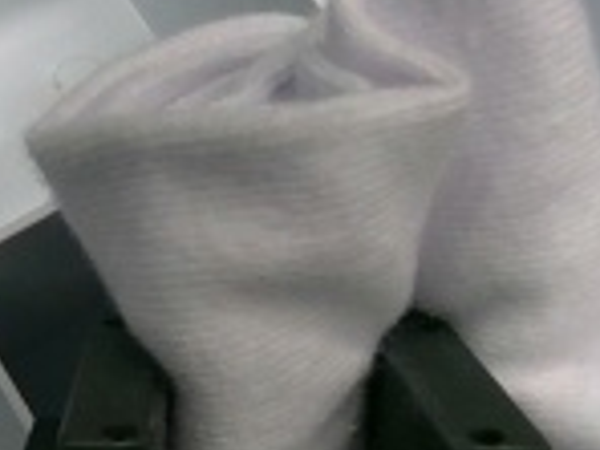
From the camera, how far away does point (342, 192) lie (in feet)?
0.265

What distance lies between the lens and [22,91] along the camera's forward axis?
0.804 feet

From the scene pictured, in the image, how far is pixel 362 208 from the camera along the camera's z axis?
0.082 m

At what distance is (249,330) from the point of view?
84 millimetres

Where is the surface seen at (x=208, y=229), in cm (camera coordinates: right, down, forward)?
(-0.9, 0.0, 8.1)

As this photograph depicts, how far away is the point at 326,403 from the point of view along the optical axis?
0.288 ft

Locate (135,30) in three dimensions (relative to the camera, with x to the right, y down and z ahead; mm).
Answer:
(-49, -57, 261)

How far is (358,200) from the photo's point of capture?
0.268 feet

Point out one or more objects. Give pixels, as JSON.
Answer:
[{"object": "bunched white cloth", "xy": [334, 220]}]

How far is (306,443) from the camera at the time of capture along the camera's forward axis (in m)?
0.087

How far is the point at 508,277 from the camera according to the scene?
9.3cm
